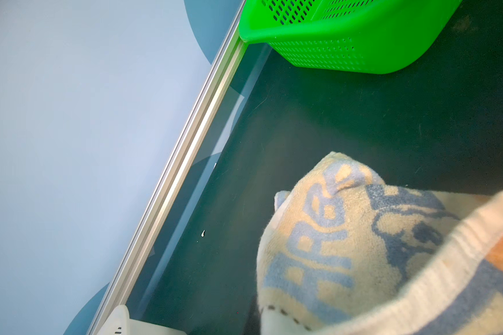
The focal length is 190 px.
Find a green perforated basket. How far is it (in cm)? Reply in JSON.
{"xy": [370, 36], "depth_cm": 15.6}
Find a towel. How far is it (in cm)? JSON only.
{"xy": [384, 264], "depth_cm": 13.1}
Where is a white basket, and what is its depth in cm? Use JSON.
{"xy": [140, 329], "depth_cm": 24.0}
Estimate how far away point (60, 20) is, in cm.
22.5
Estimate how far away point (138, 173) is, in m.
0.328
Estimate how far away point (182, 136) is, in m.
0.325
